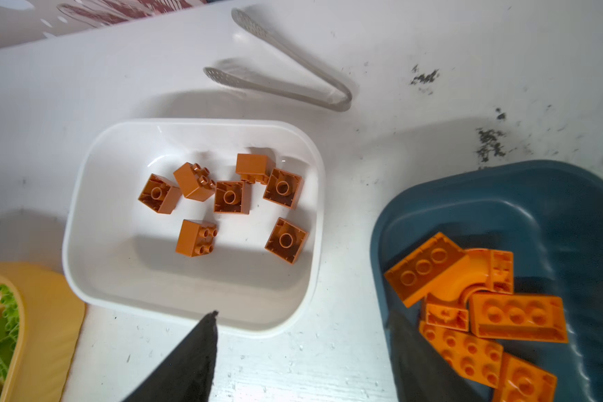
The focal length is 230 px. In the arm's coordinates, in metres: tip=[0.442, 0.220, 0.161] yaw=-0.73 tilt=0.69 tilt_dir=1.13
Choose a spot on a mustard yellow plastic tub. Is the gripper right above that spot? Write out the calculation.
Mustard yellow plastic tub: pixel (51, 309)
Spot straight below the gripper: (334, 272)
Gap right in the picture ≈ -0.289 m
Gap up in the picture ≈ -0.034 m
Picture right, in the arm's axes = (cos(yaw), sin(yaw)) = (cos(-0.73), sin(-0.73)) = (0.745, -0.667)
Picture up, in the arm's axes = (-sin(yaw), cos(yaw)) = (0.667, 0.745)
Move = gap right × picture right + gap up × picture up = -0.289 × (0.745, -0.667) + (-0.034) × (0.667, 0.745) = (-0.238, 0.167) m
New position = tip + move = (0.442, 0.220) + (-0.238, 0.167) = (0.204, 0.387) m
Distance to move = √((-0.238)² + 0.167²) = 0.291 m
Lined up (within 0.02 m)? 0.291 ≥ 0.02, so no
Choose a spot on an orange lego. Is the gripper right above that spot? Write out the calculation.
Orange lego: pixel (515, 317)
Spot straight below the gripper: (334, 272)
Gap right in the picture ≈ 0.148 m
Gap up in the picture ≈ -0.027 m
Picture right, in the arm's axes = (cos(yaw), sin(yaw)) = (cos(-0.73), sin(-0.73)) = (0.745, -0.667)
Picture up, in the arm's axes = (-sin(yaw), cos(yaw)) = (0.667, 0.745)
Move = gap right × picture right + gap up × picture up = 0.148 × (0.745, -0.667) + (-0.027) × (0.667, 0.745) = (0.092, -0.119) m
New position = tip + move = (0.442, 0.220) + (0.092, -0.119) = (0.534, 0.101) m
Distance to move = √(0.092² + (-0.119)²) = 0.150 m
Lined up (within 0.02 m)? 0.150 ≥ 0.02, so no
